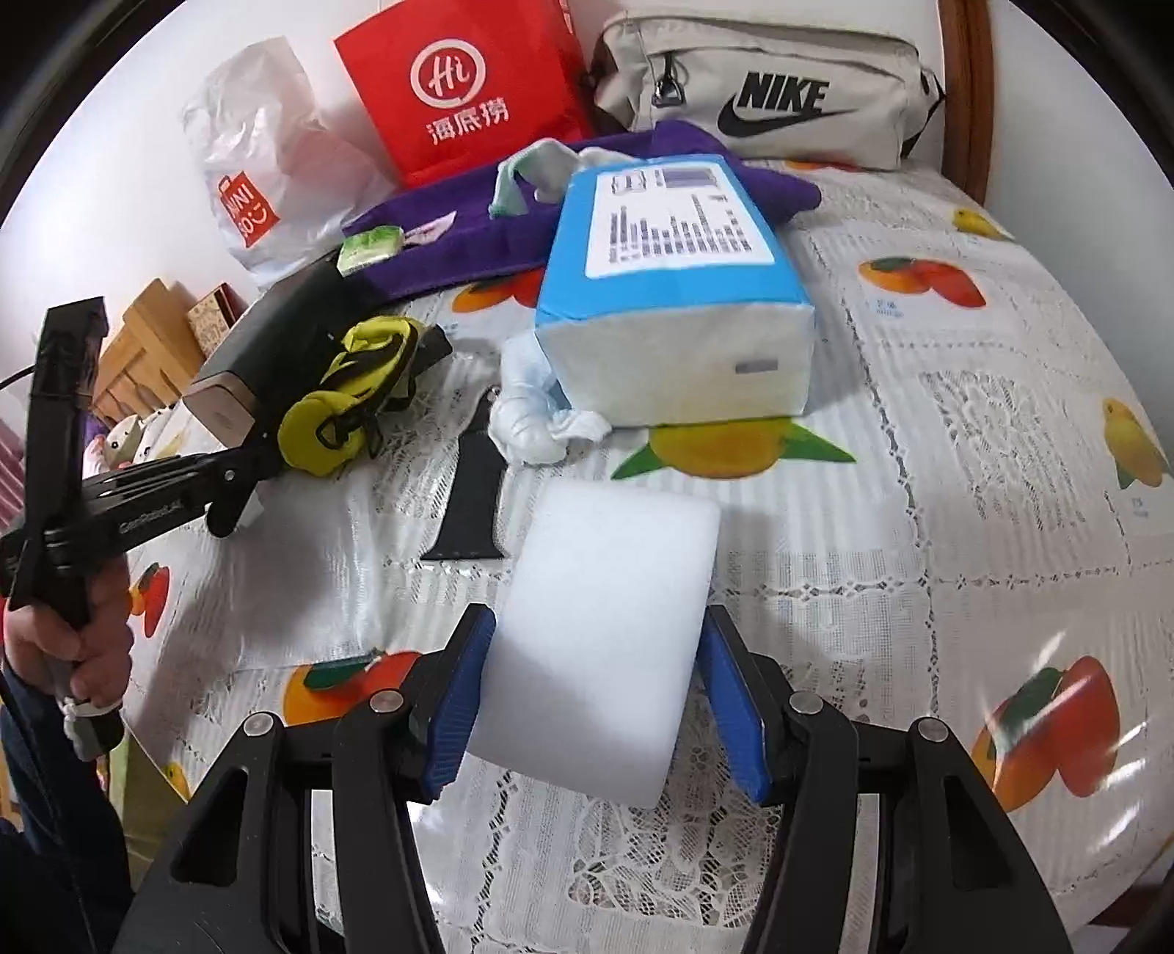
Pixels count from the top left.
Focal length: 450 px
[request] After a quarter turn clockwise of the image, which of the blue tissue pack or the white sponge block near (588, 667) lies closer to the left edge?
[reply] The white sponge block.
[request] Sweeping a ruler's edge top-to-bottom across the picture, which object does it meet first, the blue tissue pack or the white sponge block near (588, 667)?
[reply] The blue tissue pack.
